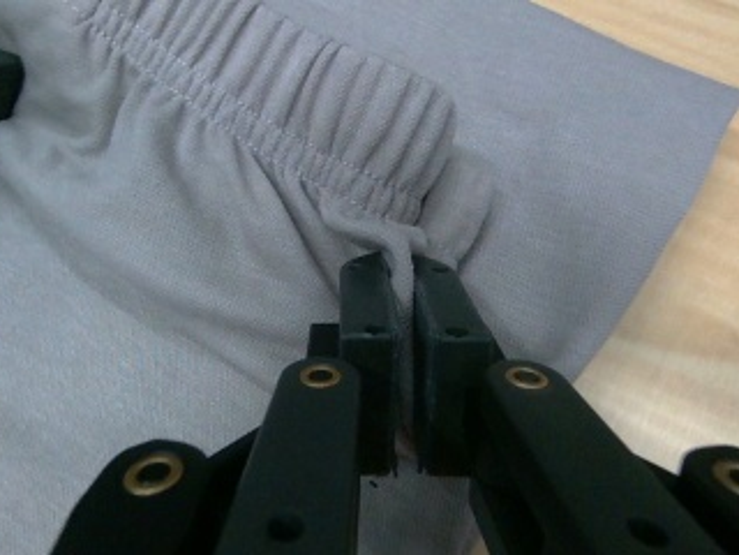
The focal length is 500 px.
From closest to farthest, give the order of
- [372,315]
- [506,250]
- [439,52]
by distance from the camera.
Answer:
[372,315]
[506,250]
[439,52]

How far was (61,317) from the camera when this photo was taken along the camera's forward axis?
0.096 metres

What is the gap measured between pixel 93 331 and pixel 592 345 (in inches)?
3.82

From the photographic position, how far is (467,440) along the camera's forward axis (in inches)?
3.12

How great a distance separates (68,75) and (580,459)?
135 mm

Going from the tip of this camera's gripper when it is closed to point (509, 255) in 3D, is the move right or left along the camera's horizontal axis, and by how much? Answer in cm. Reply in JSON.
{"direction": "right", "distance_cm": 2.5}

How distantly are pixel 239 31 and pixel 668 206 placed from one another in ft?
0.341

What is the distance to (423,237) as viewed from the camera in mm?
104

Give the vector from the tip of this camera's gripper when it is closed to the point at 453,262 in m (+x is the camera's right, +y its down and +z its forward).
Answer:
(0.014, -0.012, -0.010)

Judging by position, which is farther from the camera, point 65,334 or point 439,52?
point 439,52

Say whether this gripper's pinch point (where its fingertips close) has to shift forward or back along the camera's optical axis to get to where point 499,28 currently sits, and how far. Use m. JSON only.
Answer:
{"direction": "forward", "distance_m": 0.034}

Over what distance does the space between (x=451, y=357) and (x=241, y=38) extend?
0.092 metres

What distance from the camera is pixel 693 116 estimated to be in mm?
124

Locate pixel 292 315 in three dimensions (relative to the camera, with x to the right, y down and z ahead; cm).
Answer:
(-1.5, 0.7, 9.7)

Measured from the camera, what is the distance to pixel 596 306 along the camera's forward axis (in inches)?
3.93

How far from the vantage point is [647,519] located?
0.162 ft

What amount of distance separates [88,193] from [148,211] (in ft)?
0.052

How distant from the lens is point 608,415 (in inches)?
4.29

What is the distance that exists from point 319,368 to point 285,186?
0.168ft

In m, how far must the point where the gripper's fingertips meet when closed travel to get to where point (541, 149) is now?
0.052

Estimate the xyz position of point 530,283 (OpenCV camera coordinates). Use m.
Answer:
(0.032, 0.001, 0.101)

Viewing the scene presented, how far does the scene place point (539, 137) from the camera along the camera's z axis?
11.8cm

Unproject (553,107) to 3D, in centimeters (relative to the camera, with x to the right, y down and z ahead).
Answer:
(4.4, -4.1, 12.4)

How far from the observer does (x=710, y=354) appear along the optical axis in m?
0.114

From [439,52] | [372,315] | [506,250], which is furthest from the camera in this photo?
[439,52]

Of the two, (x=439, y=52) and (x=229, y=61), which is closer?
(x=229, y=61)

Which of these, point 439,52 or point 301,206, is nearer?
point 301,206
